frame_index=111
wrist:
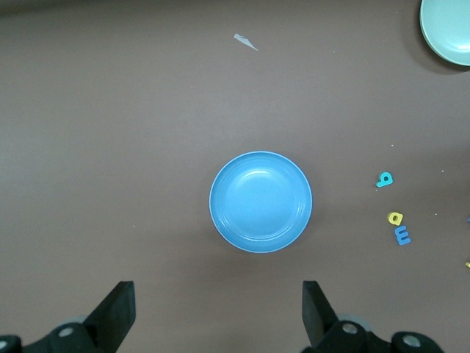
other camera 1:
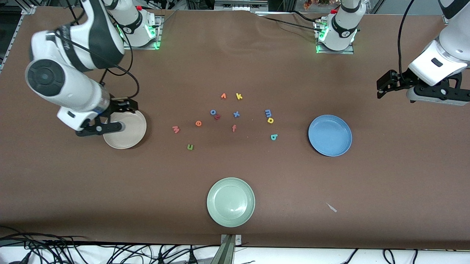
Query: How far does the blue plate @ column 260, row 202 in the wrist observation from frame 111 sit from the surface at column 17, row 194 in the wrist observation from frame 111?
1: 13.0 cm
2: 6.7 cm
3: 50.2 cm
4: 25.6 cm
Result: 3
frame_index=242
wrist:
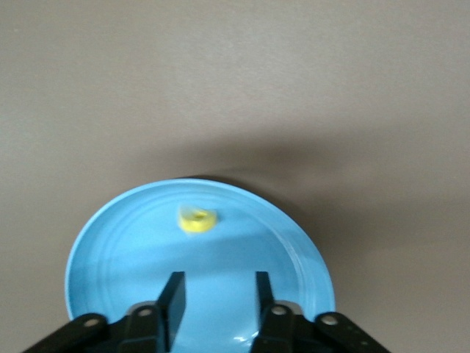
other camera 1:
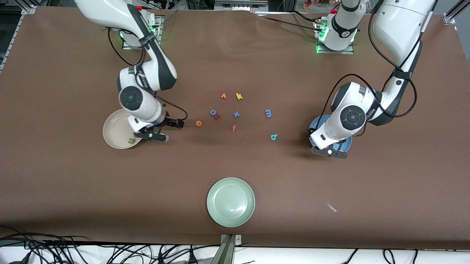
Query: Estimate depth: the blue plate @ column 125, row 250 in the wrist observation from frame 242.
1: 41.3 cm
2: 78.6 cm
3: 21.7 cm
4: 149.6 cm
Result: 3
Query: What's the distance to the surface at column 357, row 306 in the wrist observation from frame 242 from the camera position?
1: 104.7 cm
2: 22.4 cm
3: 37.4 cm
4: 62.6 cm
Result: 2
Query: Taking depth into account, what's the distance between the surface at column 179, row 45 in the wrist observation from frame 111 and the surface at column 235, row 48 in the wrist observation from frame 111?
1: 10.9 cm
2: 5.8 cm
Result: 1
